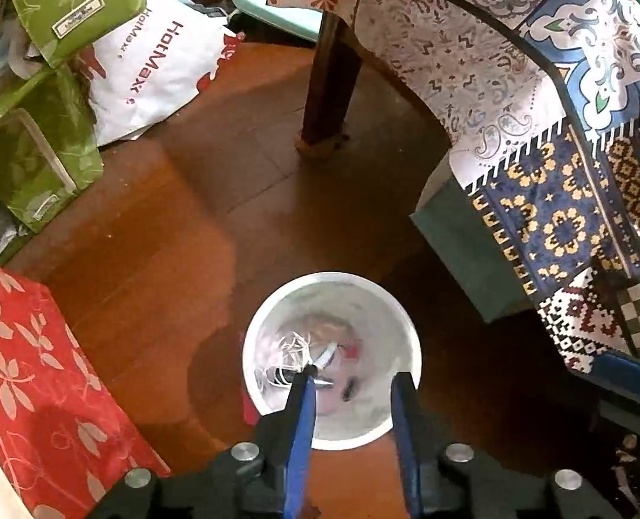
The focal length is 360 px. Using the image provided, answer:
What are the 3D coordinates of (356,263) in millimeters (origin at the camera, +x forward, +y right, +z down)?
(595, 60, 6)

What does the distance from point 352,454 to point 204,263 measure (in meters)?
0.384

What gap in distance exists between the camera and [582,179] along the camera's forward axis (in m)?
0.218

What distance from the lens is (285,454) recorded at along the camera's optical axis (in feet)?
0.244

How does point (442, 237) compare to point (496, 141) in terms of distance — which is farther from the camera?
point (442, 237)

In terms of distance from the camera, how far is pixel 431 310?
584mm

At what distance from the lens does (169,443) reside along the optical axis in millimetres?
471

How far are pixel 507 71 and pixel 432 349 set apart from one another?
46.0cm

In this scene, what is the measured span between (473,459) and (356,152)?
64.3 centimetres

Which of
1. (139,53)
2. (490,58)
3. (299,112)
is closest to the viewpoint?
(490,58)

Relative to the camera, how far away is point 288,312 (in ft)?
1.475

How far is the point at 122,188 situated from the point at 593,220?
0.690 metres

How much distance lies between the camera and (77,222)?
1.814 ft

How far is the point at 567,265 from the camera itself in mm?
250

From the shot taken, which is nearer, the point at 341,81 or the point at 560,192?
the point at 560,192

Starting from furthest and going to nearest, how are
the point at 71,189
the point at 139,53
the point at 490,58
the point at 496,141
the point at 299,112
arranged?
1. the point at 299,112
2. the point at 71,189
3. the point at 139,53
4. the point at 490,58
5. the point at 496,141

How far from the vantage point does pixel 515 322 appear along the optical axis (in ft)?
1.952

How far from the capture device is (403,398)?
99 mm

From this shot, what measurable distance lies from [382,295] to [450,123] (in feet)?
0.630

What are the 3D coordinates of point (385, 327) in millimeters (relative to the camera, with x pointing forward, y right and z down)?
(413, 77, 80)

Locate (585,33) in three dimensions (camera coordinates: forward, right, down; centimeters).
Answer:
(15.7, 17.2, -16.2)

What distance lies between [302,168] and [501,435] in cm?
60.3

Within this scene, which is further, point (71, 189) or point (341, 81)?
point (71, 189)
